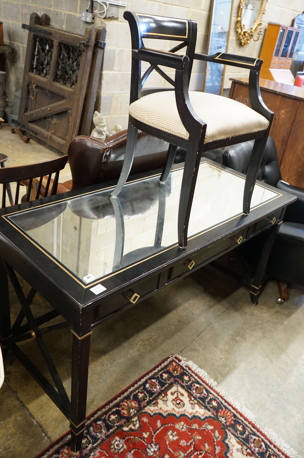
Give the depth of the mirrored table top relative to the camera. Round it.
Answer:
7 feet.
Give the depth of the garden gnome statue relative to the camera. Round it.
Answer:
15 feet.
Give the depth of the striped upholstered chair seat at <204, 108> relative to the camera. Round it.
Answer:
7 feet.
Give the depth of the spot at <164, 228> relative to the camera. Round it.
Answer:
7 feet.
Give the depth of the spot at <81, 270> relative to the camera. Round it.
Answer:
6 feet.
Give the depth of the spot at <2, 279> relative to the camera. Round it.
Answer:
7 feet.
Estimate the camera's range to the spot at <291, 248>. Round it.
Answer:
10 feet.
